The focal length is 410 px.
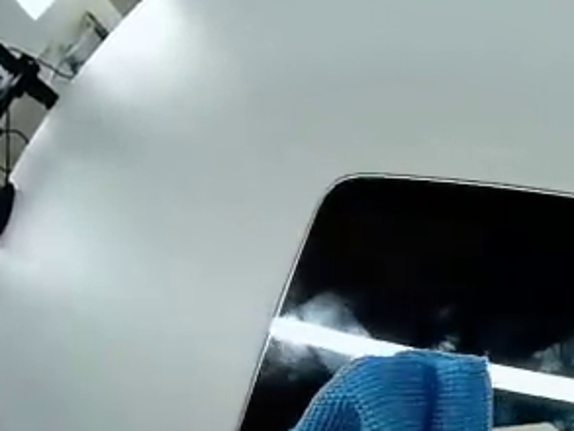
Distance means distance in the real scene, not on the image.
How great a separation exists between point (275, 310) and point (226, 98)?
0.187 m

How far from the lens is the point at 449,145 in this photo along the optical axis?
0.181 metres

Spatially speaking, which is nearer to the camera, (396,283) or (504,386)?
(504,386)

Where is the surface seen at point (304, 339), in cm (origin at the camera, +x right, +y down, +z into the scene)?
(0.6, 4.9, 15.9)

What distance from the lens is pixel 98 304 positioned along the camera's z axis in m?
0.254

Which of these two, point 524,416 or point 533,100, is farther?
point 533,100

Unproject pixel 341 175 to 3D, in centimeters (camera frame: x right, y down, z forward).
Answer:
(2.7, -2.0, 20.2)

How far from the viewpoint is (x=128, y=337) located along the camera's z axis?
221 millimetres

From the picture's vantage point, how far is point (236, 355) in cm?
17.7

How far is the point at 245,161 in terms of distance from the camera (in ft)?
0.808

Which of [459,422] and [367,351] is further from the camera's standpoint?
[367,351]

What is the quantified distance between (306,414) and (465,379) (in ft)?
0.156

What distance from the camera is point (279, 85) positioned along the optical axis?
10.95 inches

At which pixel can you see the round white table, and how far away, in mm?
[312, 73], 267 mm

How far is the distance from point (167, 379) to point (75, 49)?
5.152m

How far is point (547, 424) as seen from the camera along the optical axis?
9.7cm

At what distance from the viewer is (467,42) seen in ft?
0.719

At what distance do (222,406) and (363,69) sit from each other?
205 mm

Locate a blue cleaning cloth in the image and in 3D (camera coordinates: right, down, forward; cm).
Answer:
(386, 430), at (2.4, 5.5, 9.3)
